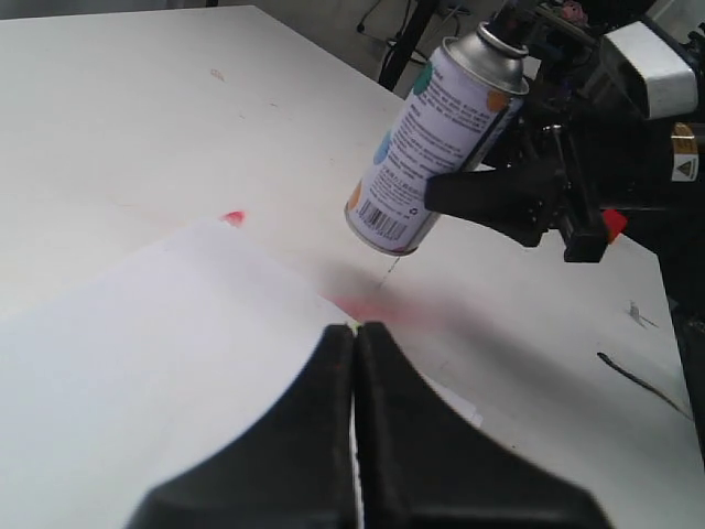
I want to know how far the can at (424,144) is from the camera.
Approximately 0.300 meters.
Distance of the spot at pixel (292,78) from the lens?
I'd estimate 0.696 meters.
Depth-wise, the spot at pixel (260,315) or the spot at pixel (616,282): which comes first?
The spot at pixel (260,315), I think.
